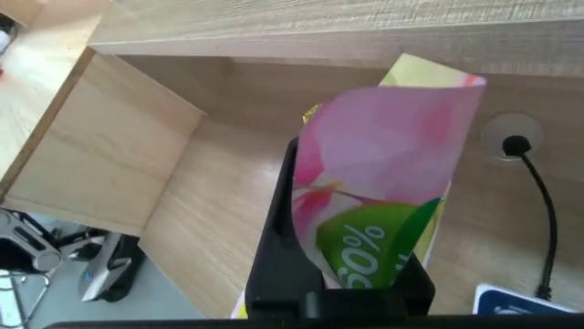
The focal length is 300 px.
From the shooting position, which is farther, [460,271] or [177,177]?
[177,177]

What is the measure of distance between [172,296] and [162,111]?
123.5 centimetres

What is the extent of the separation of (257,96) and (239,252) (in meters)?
0.318

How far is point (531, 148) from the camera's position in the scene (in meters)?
0.322

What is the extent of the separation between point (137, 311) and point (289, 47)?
6.136 ft

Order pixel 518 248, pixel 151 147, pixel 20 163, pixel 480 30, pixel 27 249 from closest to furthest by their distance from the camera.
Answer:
pixel 480 30
pixel 518 248
pixel 20 163
pixel 151 147
pixel 27 249

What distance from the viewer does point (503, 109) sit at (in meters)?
0.355

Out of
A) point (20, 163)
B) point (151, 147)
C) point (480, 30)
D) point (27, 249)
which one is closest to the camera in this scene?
point (480, 30)

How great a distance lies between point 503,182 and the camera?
0.325 metres

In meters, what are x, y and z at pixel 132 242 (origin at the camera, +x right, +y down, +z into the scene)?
(-0.902, 0.451, 1.695)

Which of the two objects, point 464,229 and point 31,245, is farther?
point 31,245

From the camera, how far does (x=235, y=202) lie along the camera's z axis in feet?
1.728

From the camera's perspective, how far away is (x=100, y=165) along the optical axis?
0.568 m

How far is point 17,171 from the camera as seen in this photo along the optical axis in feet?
1.600

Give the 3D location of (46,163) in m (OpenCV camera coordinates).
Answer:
(-0.420, -0.001, 0.510)

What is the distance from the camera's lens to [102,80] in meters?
0.532

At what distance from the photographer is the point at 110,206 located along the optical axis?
60.2 centimetres

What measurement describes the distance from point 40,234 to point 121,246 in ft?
1.274

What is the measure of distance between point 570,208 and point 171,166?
0.661 meters

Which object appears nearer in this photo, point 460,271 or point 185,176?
point 460,271

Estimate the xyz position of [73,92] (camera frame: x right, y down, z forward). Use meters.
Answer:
(-0.374, -0.123, 0.509)

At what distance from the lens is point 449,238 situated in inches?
12.99

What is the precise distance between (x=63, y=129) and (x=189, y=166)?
0.758 feet
